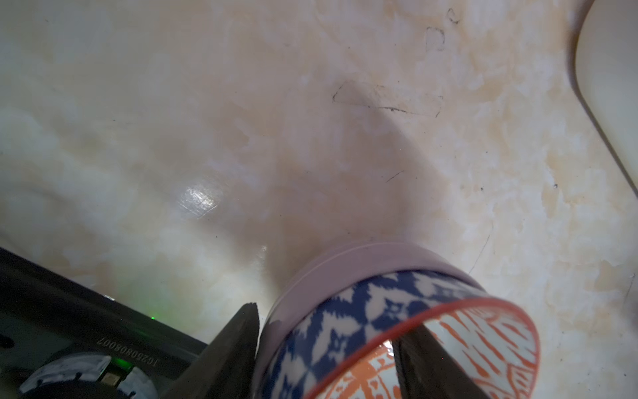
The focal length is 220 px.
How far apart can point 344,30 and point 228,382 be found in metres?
0.15

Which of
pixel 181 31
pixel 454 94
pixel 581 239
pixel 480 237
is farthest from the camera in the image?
pixel 581 239

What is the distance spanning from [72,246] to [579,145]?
0.33 metres

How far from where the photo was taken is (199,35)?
0.360 ft

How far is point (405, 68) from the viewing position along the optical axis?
0.13m

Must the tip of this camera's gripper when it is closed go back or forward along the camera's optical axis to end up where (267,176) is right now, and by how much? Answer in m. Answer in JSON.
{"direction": "forward", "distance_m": 0.036}

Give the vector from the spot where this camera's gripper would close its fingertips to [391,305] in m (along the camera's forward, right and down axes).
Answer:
(-0.038, 0.018, -0.024)

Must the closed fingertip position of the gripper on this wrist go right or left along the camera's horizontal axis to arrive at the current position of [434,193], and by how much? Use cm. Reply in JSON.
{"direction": "right", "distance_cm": 7.8}

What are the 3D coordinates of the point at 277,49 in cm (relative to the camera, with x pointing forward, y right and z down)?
(11.7, -2.3, -7.0)

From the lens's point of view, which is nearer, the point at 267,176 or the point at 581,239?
the point at 267,176

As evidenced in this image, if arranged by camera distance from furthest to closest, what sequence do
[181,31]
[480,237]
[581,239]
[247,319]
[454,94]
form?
[581,239] → [480,237] → [454,94] → [181,31] → [247,319]

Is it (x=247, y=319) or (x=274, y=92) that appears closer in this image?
(x=247, y=319)

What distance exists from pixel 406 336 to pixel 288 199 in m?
0.09

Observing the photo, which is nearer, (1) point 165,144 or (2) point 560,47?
(1) point 165,144

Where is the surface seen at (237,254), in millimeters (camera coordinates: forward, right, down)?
(136, -51, 36)

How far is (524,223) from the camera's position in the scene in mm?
172

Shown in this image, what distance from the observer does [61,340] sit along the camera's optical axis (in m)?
0.14

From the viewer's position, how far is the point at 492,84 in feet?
0.47

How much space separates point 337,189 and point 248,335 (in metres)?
0.09

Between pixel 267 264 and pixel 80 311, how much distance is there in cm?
11.6

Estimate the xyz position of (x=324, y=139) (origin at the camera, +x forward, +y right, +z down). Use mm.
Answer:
(131, 2, -29)

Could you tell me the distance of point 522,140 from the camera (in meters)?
0.16

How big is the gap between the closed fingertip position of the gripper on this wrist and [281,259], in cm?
5.5

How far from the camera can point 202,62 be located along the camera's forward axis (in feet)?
0.37

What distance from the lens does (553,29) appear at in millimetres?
142

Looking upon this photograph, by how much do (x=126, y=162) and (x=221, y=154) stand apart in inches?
1.85

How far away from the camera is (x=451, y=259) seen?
6.56 inches
